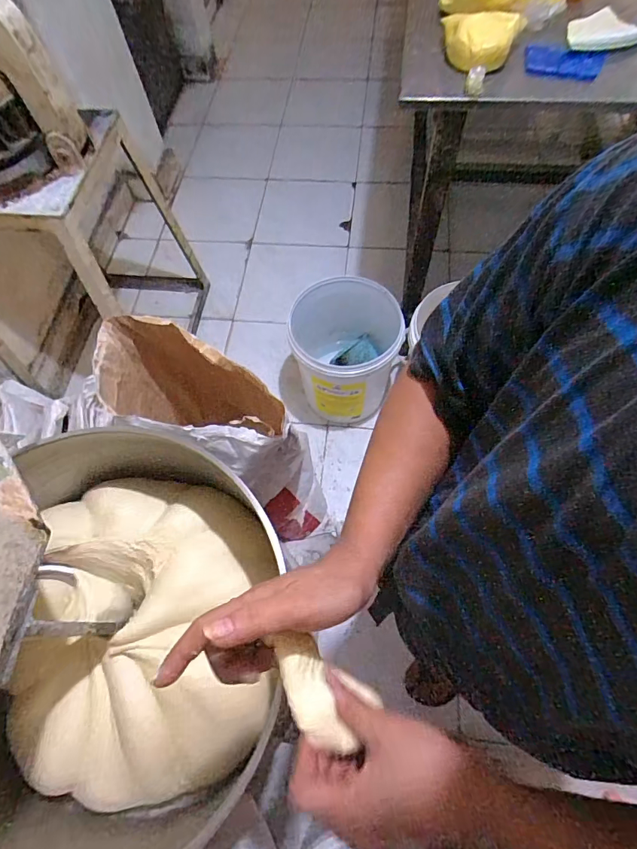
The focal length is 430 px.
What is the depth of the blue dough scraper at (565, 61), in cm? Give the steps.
Endpoints: (524, 58), (602, 68)
True span ≈ 13.1 cm
Span in the image = sqrt((602 - 524)^2 + (68 - 58)^2) = 79 px
Distance = focal length * true span / span in the image = 430 * 13.1 / 79 = 71.3 cm
